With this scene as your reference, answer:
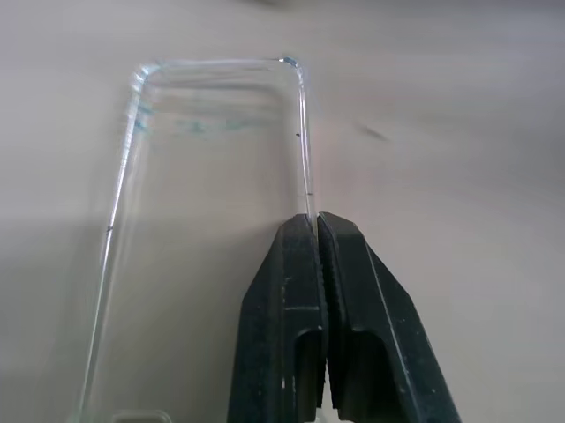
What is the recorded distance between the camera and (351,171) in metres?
0.12

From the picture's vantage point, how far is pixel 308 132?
127mm

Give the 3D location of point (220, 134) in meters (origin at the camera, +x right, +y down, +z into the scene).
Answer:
(-0.023, -0.028, 0.125)

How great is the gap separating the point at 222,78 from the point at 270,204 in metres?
0.06

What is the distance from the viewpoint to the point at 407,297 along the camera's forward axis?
0.06 meters

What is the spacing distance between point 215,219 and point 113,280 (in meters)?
0.03

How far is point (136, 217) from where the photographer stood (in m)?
0.11

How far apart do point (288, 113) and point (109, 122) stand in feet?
0.21

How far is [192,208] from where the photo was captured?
111mm

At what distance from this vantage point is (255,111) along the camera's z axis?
0.13 meters

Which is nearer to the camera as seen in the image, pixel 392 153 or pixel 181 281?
pixel 181 281

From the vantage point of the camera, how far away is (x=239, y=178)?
0.385 feet

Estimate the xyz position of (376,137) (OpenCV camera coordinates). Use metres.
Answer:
(0.034, -0.028, 0.128)

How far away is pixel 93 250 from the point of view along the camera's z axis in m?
0.10
